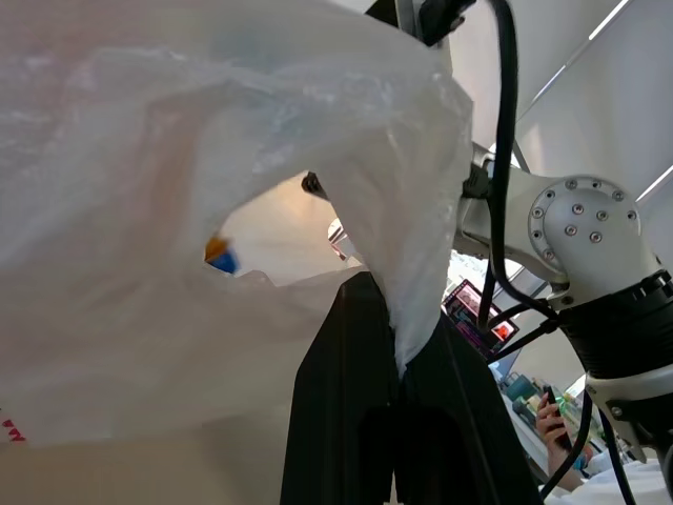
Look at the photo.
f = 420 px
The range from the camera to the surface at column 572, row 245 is 21 cm.
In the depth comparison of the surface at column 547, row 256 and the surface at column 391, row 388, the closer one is the surface at column 391, row 388.
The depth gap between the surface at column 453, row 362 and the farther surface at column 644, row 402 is 14 cm.
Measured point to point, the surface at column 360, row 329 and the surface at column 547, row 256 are 18 cm apart.
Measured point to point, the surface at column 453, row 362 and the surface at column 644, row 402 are 20 cm apart.
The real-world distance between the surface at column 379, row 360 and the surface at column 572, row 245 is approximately 18 cm.
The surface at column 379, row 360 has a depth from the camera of 6 cm.
